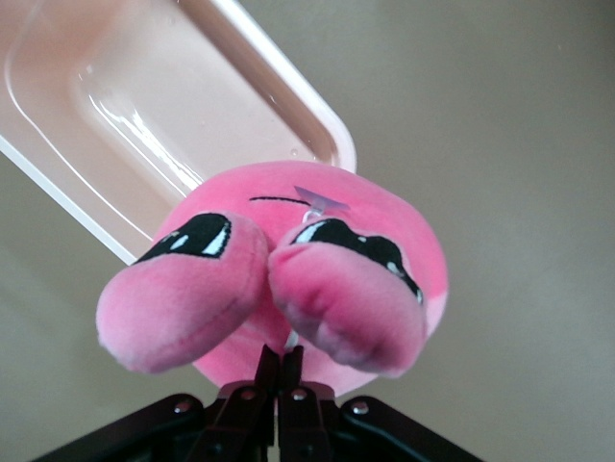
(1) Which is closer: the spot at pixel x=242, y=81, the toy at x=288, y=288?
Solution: The toy at x=288, y=288.
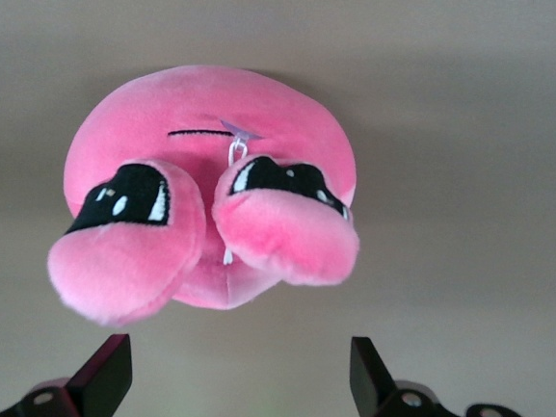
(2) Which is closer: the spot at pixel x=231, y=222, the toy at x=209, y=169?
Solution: The spot at pixel x=231, y=222.
